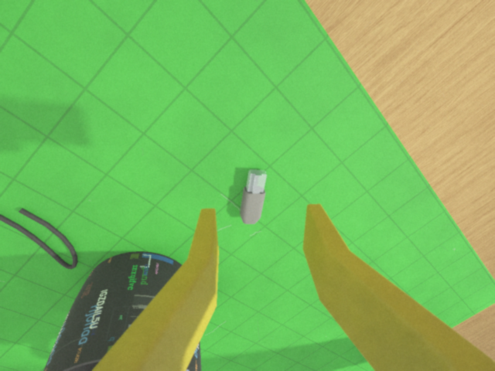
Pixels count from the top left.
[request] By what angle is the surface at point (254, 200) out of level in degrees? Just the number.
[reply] 0
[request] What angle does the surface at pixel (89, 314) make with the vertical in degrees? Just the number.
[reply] 1
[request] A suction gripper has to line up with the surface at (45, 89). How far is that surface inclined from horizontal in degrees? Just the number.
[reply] 0
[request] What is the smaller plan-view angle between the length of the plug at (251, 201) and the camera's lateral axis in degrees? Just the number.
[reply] 82
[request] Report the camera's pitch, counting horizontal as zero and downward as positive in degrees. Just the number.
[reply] 57
